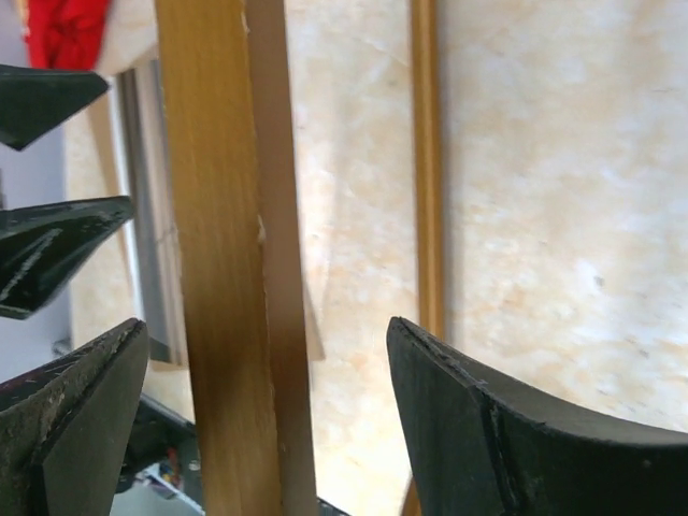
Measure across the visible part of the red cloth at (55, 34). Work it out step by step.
True size ~ 10.7 cm
Opposite edges: (26, 34), (103, 34)
Size in pixels = 103 - 26 = 77 px
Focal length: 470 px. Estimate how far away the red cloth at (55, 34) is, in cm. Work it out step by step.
Distance from the camera = focal length * true size / size in pixels = 470 * 10.7 / 77 = 65.3 cm
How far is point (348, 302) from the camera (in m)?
0.46
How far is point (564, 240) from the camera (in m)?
0.34
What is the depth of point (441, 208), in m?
0.39
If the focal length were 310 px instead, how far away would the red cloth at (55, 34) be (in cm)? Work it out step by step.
Distance from the camera = focal length * true size / size in pixels = 310 * 10.7 / 77 = 43.1 cm
